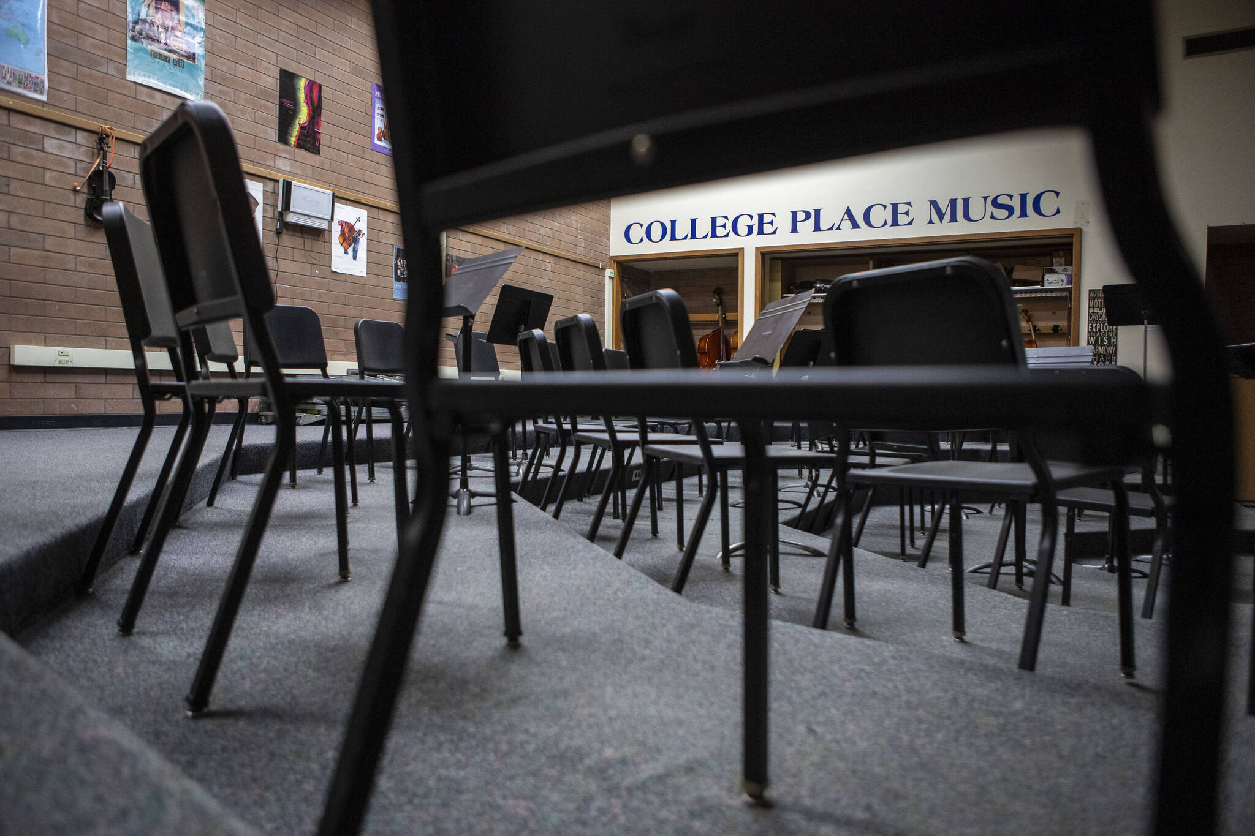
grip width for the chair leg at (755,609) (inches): 1.0
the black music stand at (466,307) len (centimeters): 87.7
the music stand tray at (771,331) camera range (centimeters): 313.9
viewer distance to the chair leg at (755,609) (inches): 36.6
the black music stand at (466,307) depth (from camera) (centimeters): 281.6
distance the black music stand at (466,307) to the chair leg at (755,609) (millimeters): 2082
